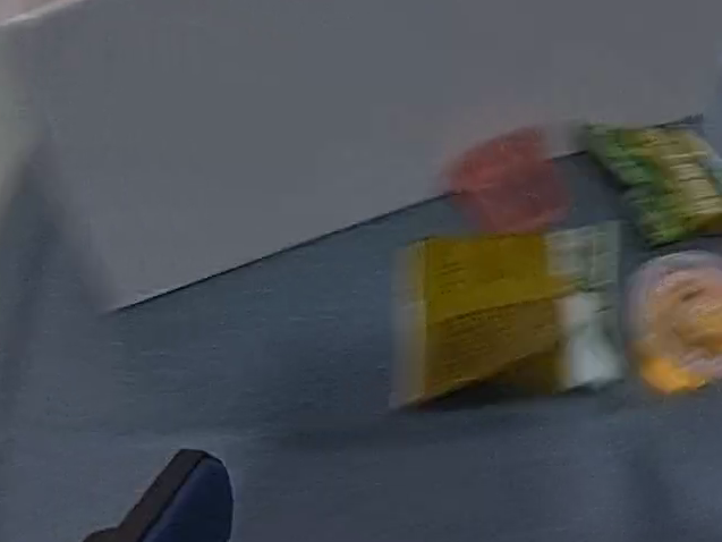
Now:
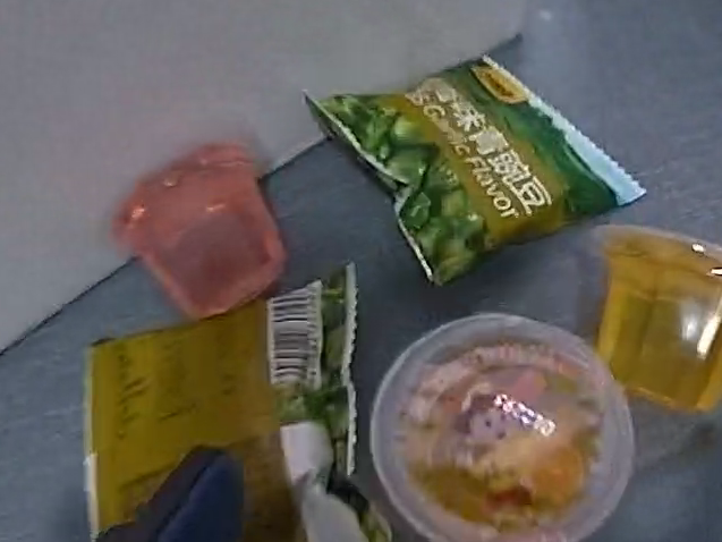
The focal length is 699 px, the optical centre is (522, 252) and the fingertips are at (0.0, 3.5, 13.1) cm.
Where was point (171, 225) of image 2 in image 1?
[488, 176]
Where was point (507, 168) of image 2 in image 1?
[698, 188]
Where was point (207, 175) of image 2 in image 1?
[512, 151]
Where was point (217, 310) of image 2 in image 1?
[518, 230]
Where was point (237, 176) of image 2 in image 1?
[532, 156]
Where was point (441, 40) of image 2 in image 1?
[658, 105]
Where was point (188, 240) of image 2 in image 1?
[499, 187]
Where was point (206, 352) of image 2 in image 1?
[513, 252]
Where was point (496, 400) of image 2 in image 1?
[700, 292]
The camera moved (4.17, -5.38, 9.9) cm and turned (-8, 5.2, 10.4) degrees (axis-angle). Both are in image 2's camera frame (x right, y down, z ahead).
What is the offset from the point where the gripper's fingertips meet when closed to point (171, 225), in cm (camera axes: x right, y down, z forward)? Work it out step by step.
In image 1: (488, 176)
Lens distortion: too large to triangulate
Depth ≈ 14.6 cm
Right of the camera ≈ -8.0 cm
Down from the camera ≈ -0.6 cm
Offset = (right, down, depth) − fingertips = (-8.0, -0.6, 14.6) − (0.0, 3.5, 13.1) = (-8.0, -4.1, 1.5) cm
Between the fingers? no
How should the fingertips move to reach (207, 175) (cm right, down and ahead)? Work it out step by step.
In image 1: (512, 151)
Lens distortion: too large to triangulate
Depth ≈ 14.9 cm
Right of the camera ≈ -7.2 cm
Down from the camera ≈ -1.8 cm
Offset = (right, down, depth) − fingertips = (-7.2, -1.8, 14.9) − (0.0, 3.5, 13.1) = (-7.2, -5.3, 1.8) cm
Between the fingers? no
